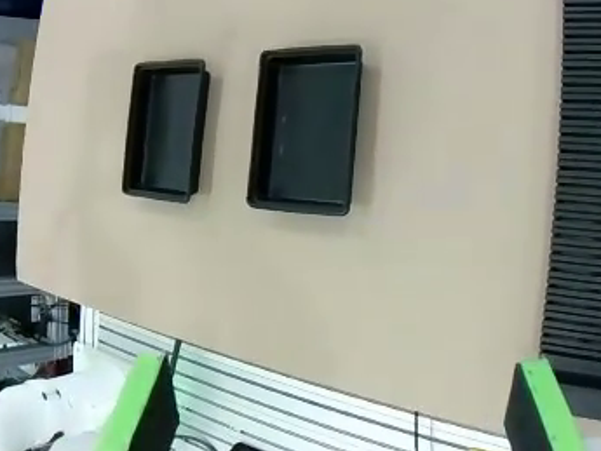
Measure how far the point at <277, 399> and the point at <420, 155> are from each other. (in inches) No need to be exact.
19 inches
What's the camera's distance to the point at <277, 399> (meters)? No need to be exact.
0.94 meters
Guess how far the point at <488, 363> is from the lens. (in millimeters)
609 millimeters
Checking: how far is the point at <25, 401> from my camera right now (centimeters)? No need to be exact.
97 centimeters
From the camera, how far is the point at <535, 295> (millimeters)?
581 millimeters
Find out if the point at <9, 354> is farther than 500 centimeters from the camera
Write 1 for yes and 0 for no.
0
